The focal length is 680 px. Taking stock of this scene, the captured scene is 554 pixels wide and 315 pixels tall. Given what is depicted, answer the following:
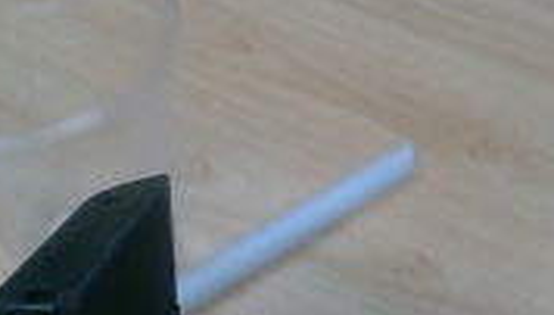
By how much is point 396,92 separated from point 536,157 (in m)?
0.06

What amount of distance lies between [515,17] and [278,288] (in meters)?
0.17

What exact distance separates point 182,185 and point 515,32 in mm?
164

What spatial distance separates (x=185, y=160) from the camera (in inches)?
9.89

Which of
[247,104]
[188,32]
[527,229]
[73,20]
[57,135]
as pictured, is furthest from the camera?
[188,32]

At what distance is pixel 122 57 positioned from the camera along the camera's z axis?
230 millimetres

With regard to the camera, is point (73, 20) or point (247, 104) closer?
point (73, 20)

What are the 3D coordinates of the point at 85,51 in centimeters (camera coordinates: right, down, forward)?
(-6.1, -3.4, 22.4)

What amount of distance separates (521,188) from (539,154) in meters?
0.02

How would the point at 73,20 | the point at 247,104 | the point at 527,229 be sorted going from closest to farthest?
the point at 73,20, the point at 527,229, the point at 247,104

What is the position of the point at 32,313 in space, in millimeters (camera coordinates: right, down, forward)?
(-24, 15, 68)

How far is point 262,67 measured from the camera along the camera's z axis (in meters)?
0.28

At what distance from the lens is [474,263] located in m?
0.23

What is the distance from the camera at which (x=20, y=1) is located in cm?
19.4

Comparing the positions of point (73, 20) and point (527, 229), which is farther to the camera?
point (527, 229)

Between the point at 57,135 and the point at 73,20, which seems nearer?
the point at 57,135

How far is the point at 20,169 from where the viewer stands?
6.07 inches

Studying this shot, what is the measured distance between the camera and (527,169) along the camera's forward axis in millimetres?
251

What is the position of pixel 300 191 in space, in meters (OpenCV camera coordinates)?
(0.009, 0.012, 0.243)

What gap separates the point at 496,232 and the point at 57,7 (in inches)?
6.30

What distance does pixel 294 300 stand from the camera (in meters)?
0.22

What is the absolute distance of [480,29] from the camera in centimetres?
29.8

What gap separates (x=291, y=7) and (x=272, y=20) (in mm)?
12
